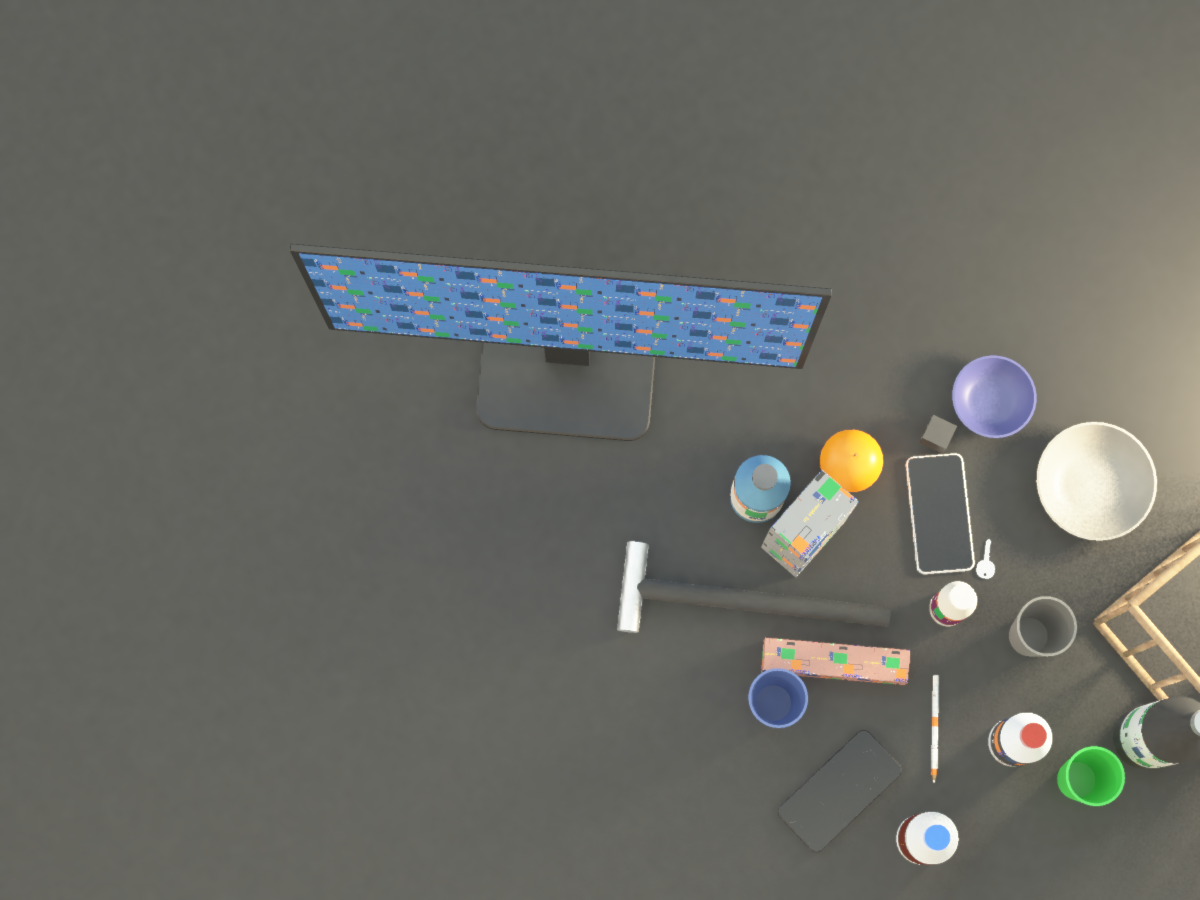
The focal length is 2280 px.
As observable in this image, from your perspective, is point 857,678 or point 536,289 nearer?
point 536,289

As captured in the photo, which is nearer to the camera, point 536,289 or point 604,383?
point 536,289

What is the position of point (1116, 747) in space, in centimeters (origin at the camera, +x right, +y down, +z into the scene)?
(63.4, 36.5, 279.6)

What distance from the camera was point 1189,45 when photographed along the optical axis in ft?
9.75

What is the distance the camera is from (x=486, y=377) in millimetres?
2880

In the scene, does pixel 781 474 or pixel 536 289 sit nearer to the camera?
pixel 536 289

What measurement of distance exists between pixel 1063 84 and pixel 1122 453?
1.619ft

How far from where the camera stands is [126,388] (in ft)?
9.47

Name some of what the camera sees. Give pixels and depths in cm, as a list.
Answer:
- monitor (564, 327): 264.7 cm

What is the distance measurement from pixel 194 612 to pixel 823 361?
2.792ft

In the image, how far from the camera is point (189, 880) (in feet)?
9.11

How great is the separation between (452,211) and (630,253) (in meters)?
0.24

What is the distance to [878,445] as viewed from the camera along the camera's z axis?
2.83 metres

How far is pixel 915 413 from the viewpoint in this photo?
288.1cm

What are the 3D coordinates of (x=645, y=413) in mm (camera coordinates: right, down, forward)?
(57, -46, 2871)

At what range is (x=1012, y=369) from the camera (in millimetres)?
2870

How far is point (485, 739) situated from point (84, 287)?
0.77 metres

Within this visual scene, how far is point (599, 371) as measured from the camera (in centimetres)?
288.1
